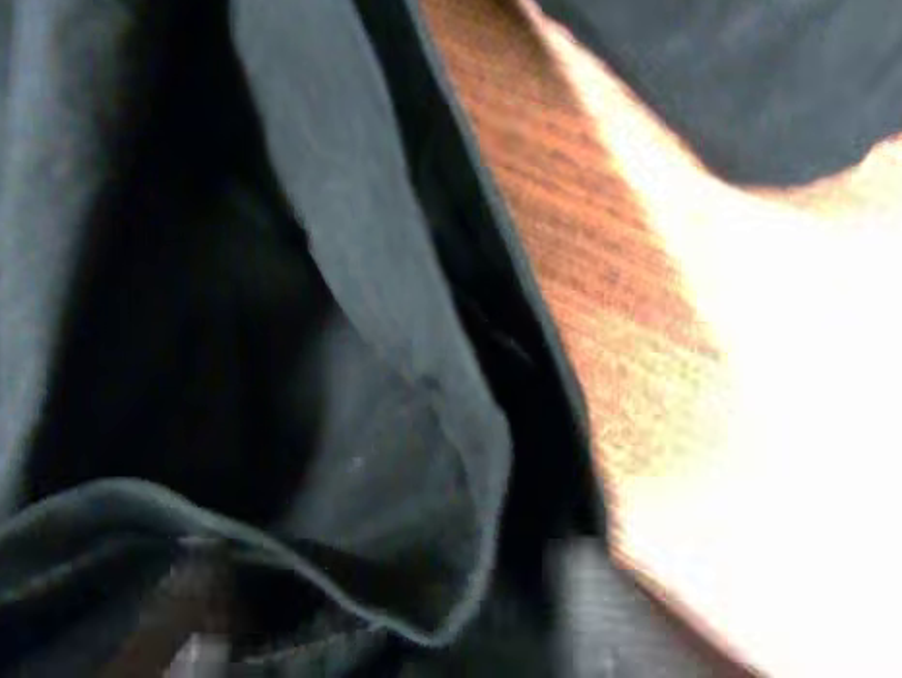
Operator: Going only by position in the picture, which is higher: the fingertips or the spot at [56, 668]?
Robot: the fingertips
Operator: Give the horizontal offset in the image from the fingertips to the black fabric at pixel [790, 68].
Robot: 6.8cm right
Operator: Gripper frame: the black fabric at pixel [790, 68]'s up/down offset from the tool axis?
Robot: 6.7cm up
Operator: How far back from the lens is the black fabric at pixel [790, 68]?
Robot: approximately 11.2cm
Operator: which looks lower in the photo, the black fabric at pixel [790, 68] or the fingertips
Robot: the fingertips
